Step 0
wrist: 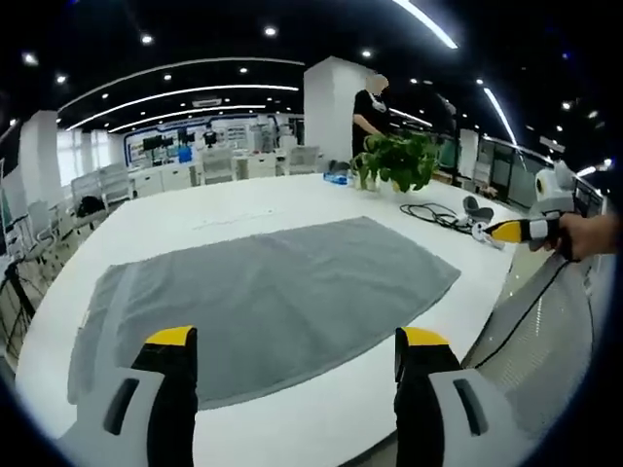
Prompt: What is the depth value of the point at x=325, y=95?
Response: 313 cm

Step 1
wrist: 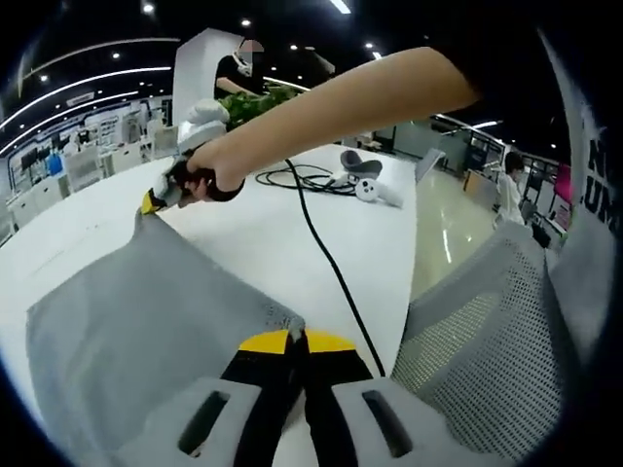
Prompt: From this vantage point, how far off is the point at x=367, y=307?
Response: 23 cm

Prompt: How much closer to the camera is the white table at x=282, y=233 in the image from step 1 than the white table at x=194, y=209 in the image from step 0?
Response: 30 cm

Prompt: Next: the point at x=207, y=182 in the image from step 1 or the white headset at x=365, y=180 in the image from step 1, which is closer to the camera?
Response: the point at x=207, y=182 in the image from step 1

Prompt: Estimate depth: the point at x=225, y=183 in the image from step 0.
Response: 103 cm

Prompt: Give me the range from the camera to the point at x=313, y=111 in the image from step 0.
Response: 358 cm

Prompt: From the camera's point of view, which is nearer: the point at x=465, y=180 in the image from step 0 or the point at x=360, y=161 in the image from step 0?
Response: the point at x=360, y=161 in the image from step 0

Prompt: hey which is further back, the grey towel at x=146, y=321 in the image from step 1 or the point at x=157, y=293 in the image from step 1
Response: the point at x=157, y=293 in the image from step 1

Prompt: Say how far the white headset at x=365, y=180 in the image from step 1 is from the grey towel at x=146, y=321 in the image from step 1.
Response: 56 cm

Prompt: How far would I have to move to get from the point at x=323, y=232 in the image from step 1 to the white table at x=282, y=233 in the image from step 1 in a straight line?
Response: 7 cm

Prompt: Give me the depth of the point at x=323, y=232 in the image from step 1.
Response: 37 cm

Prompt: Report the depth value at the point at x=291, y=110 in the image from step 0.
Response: 585 cm

